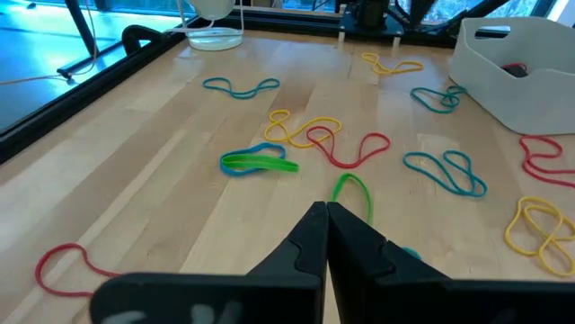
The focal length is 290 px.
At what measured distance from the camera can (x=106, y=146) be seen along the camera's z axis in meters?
0.33

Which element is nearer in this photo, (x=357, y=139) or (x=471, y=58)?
(x=357, y=139)

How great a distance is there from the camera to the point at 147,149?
0.32 m

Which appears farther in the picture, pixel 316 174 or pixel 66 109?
pixel 66 109

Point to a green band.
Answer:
[353,191]

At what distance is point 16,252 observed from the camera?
0.739ft

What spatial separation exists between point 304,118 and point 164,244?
0.22 m

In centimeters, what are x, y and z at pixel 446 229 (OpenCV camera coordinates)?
(13.4, 5.4, 24.7)

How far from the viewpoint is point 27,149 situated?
319 mm

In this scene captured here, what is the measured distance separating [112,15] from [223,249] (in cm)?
409.1

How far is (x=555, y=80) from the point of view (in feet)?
0.98

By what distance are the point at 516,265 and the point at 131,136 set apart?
0.40 meters

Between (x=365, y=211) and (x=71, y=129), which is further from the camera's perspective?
(x=71, y=129)

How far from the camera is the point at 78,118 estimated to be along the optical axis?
368 millimetres

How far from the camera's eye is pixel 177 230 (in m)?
0.24

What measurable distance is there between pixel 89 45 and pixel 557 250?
3452mm

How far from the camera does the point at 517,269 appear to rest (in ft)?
0.72

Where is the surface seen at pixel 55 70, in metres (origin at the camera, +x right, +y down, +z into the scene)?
(-2.038, -0.819, 2.498)
